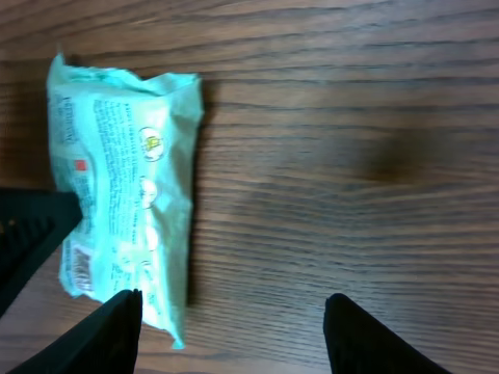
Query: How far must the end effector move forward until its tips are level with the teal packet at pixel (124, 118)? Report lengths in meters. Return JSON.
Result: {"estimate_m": 0.055}
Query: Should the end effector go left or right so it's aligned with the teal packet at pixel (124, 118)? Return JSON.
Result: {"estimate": "left"}
